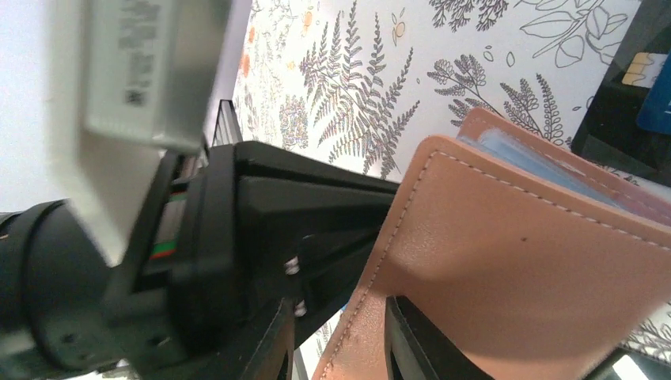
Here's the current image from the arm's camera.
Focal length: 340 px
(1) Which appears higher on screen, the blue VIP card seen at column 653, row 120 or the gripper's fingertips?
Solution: The blue VIP card seen at column 653, row 120
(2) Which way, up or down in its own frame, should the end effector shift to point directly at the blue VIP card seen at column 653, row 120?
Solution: Up
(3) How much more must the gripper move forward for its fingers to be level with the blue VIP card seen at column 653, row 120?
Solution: 1.9 cm
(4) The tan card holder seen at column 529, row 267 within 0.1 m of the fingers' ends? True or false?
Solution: True
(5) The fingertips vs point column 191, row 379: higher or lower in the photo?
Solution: Higher
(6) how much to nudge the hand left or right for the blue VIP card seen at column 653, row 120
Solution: Right: 8.1 cm
